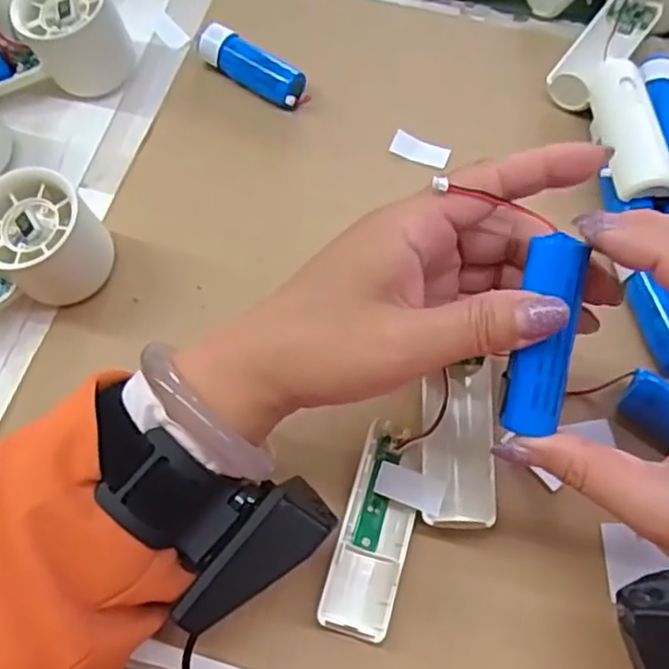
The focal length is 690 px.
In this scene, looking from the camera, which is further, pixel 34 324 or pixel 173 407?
pixel 34 324

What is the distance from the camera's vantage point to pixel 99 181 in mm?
418

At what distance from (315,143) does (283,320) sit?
8.40 inches

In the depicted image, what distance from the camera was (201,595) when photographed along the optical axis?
0.879ft

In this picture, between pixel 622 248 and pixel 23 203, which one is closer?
pixel 622 248

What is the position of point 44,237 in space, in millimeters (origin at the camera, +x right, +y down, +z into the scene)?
(-148, -49, 349)

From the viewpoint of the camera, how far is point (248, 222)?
39.9 centimetres

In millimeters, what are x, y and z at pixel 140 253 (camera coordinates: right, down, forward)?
(-110, -46, 389)

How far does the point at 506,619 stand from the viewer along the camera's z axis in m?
0.310

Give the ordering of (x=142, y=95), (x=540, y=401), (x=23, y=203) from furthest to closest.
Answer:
(x=142, y=95) > (x=23, y=203) > (x=540, y=401)

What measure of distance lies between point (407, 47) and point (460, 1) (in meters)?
0.060

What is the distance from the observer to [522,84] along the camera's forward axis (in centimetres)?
43.8

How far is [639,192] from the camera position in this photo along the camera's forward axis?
14.57 inches

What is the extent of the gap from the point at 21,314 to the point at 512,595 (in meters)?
0.293

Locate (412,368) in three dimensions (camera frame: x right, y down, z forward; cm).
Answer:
(2.6, 1.2, 23.2)

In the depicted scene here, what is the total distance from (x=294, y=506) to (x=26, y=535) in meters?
0.095

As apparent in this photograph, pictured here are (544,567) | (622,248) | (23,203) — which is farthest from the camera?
(23,203)

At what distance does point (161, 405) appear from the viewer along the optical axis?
0.249 m

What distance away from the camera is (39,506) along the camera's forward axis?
0.241m

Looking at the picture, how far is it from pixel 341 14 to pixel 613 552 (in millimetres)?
370

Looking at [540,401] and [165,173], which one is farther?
[165,173]

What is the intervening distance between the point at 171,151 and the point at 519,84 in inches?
8.82

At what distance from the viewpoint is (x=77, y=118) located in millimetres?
444
